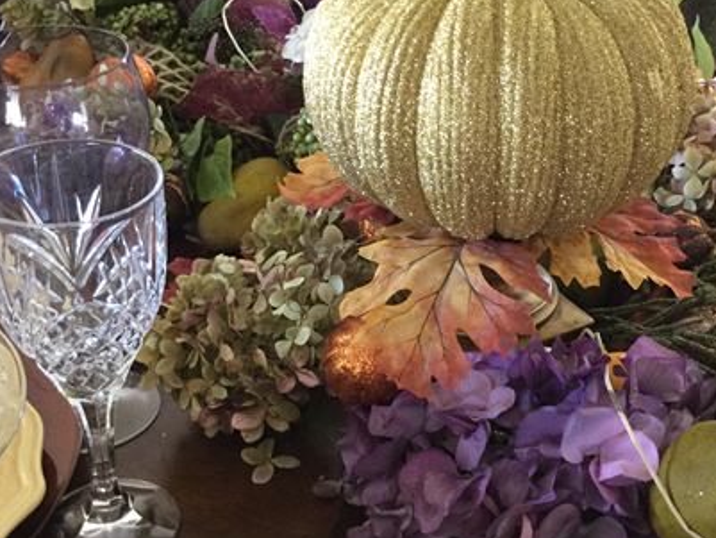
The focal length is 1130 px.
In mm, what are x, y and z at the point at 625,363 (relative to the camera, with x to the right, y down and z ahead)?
(122, 43, 505)

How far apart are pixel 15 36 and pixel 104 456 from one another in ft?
1.20

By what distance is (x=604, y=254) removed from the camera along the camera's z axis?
57cm

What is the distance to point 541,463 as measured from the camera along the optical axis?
481 millimetres

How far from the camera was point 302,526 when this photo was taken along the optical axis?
1.79 feet

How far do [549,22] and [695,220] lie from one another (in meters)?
0.20

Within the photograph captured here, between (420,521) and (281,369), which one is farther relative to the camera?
(281,369)

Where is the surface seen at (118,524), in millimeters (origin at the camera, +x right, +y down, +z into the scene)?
(-113, 121, 543)

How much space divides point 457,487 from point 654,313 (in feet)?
0.58

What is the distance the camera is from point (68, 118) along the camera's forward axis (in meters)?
0.69

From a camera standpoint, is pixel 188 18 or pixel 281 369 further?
pixel 188 18

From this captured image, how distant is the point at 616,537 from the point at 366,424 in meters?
0.12

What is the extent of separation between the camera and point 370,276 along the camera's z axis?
1.94 ft

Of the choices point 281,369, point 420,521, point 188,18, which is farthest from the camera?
point 188,18

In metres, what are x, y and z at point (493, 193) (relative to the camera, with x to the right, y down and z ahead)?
(0.06, -0.03, 0.52)

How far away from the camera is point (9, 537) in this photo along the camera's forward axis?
524 mm

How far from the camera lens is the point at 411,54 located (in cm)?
51

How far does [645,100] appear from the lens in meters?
0.52

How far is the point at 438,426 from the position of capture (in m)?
0.50

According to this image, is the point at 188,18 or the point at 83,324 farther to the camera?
the point at 188,18

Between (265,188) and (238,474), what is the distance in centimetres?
23

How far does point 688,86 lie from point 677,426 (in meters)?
0.17

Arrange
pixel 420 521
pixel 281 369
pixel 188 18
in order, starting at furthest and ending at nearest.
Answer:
pixel 188 18, pixel 281 369, pixel 420 521
